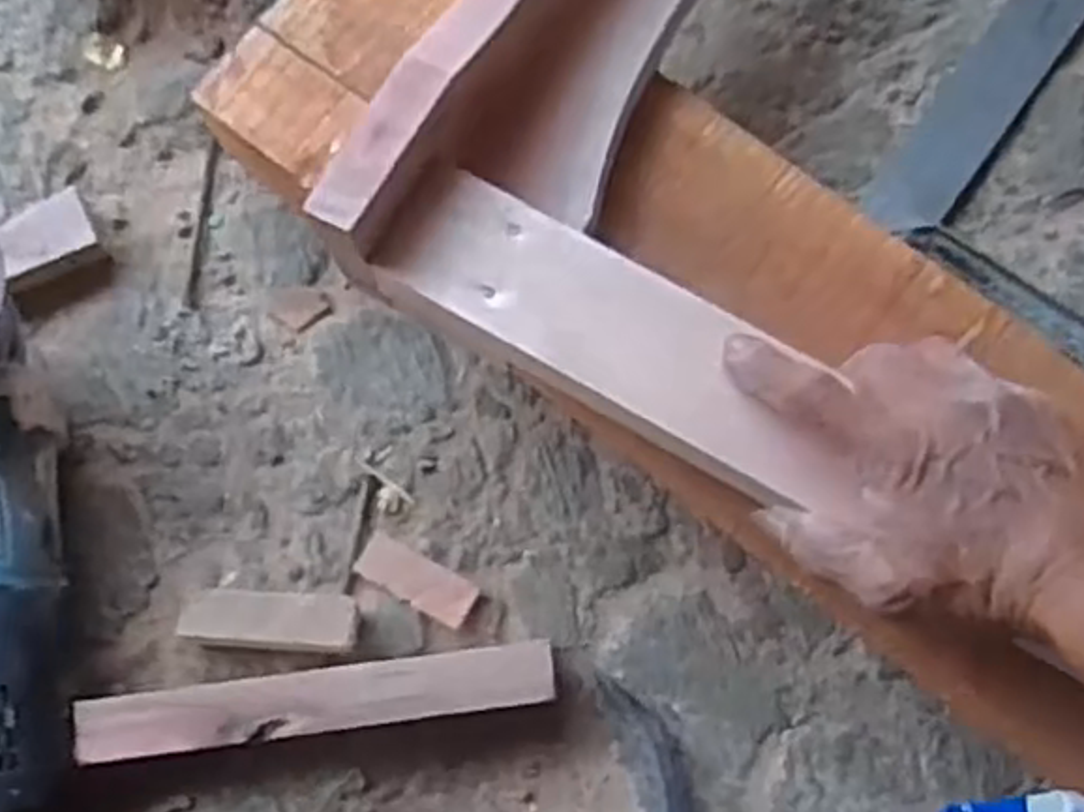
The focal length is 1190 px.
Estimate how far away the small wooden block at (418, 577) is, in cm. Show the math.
Edges: (362, 550), (474, 614)
True size ≈ 6.4 cm
Size in pixels = √((474 − 362)² + (614 − 550)²) = 129 px
Distance from the camera = focal length × true size / size in pixels = 1190 × 6.4 / 129 = 59.0 cm
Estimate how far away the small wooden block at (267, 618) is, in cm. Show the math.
Edges: (177, 619), (359, 625)
True size ≈ 8.9 cm
Size in pixels = √((359 − 177)² + (625 − 619)²) = 182 px
Distance from the camera = focal length × true size / size in pixels = 1190 × 8.9 / 182 = 58.2 cm
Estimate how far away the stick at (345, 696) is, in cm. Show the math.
Edges: (73, 738), (556, 671)
True size ≈ 23.3 cm
Size in pixels = √((556 − 73)² + (738 − 671)²) = 488 px
Distance from the camera = focal length × true size / size in pixels = 1190 × 23.3 / 488 = 56.8 cm
